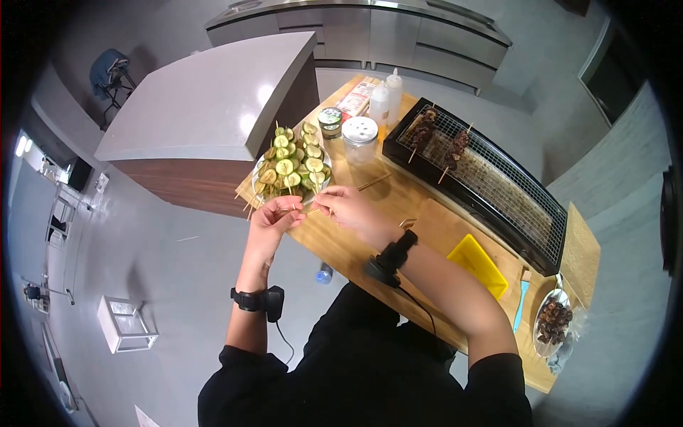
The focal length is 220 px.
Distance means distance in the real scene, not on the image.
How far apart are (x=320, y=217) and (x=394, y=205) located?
0.179 metres

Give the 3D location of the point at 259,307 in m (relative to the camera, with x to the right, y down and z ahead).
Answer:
(-0.159, 0.162, 0.368)

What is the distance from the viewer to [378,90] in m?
0.438

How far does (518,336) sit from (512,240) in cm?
27.7

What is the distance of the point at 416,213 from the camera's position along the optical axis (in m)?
0.502

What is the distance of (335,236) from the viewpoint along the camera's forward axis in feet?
1.609

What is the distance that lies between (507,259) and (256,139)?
2.370 ft

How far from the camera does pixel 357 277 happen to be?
0.464m

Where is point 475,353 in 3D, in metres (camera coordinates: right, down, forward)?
(0.190, 0.190, 0.229)

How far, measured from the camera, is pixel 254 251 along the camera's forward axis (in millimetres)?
362

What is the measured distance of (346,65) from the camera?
1.770 m

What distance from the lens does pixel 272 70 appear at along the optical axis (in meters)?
1.579

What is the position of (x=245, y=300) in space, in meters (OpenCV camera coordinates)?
(-0.180, 0.145, 0.355)

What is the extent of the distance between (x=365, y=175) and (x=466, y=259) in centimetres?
31.9

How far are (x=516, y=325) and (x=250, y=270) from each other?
2.157ft

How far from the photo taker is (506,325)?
0.766ft

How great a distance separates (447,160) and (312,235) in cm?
36.5

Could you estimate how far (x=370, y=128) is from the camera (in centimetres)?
47.1
